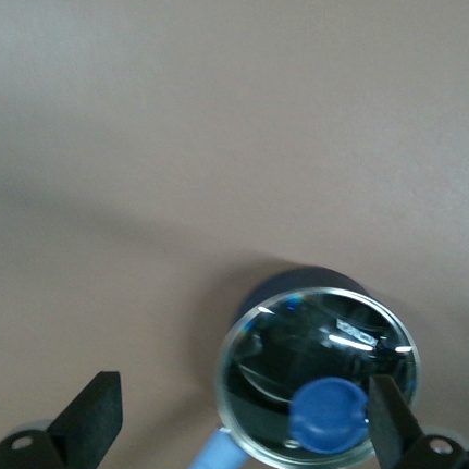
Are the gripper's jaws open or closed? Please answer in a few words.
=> They are open
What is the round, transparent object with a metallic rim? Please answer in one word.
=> Lid
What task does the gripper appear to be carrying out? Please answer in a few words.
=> Reaching for the covered cookware
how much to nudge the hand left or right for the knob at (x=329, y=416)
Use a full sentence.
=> Compared with the fingertips, the knob at (x=329, y=416) sits off to the side by 2.0 in to the right.
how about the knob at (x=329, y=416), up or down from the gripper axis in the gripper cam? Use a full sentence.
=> Going by the hand-eye camera, the hand must shift toward the knob at (x=329, y=416) down.
